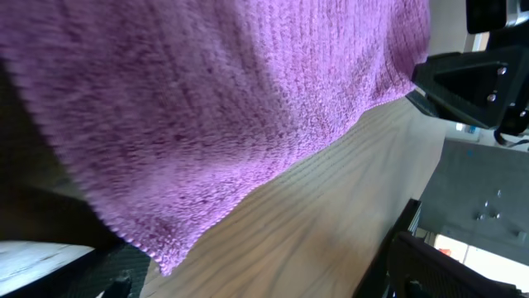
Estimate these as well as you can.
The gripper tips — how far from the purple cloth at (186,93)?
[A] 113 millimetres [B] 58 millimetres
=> B
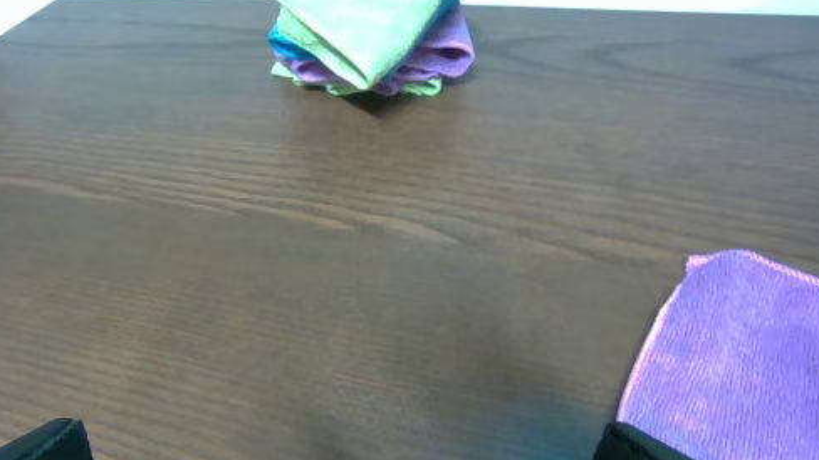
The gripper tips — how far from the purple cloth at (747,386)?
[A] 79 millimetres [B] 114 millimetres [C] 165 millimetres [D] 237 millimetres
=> D
